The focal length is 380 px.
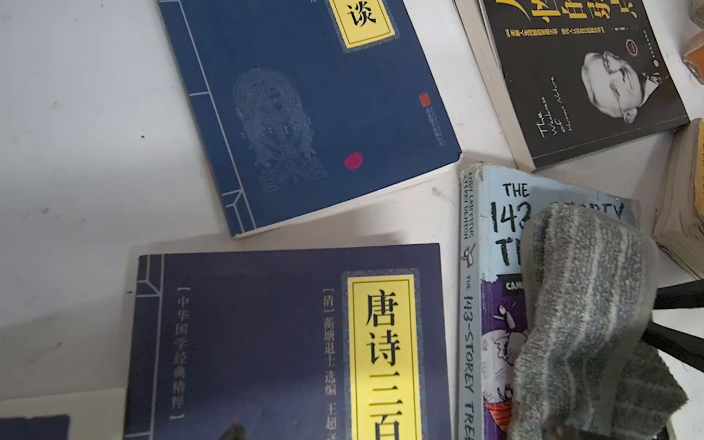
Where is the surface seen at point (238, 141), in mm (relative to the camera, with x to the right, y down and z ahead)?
(-54, -36, 195)

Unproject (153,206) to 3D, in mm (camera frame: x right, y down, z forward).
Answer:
(-89, -6, 184)

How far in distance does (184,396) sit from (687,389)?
0.332 metres

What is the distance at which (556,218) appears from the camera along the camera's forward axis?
202 millimetres

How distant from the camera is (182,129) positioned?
197mm

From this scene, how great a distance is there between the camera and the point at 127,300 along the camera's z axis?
0.172 m

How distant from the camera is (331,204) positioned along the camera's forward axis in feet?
0.650

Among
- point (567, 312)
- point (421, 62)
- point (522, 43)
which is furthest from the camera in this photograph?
point (522, 43)

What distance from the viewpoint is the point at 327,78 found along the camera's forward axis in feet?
0.699

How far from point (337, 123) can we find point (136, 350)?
0.133 meters

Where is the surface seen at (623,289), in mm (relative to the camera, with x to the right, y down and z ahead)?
(148, 35, 191)

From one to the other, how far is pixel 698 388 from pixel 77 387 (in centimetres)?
38.4

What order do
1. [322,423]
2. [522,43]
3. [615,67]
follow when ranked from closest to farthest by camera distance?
[322,423] → [522,43] → [615,67]

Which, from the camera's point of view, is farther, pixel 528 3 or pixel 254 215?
pixel 528 3

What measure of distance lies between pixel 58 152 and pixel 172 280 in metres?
0.072

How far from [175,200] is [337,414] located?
0.117 meters

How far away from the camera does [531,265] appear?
0.680 ft

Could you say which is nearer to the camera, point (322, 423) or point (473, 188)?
point (322, 423)

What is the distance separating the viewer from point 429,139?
212mm

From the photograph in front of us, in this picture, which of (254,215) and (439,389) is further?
(254,215)

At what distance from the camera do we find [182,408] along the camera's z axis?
0.159 m

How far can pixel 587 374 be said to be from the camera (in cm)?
19.0

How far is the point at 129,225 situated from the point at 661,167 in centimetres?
39.7
